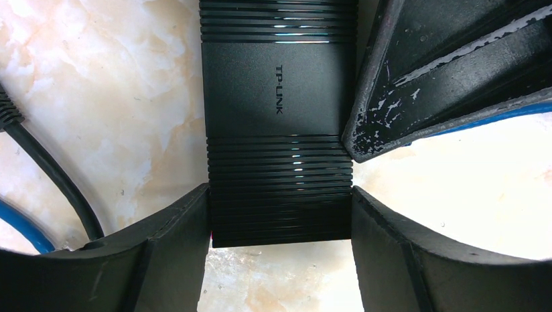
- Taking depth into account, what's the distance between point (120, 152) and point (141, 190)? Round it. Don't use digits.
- two centimetres
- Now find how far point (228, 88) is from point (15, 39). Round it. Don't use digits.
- ten centimetres
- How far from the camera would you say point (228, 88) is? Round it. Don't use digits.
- twelve centimetres
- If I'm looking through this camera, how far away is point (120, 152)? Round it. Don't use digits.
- fifteen centimetres
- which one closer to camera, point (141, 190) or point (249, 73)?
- point (249, 73)
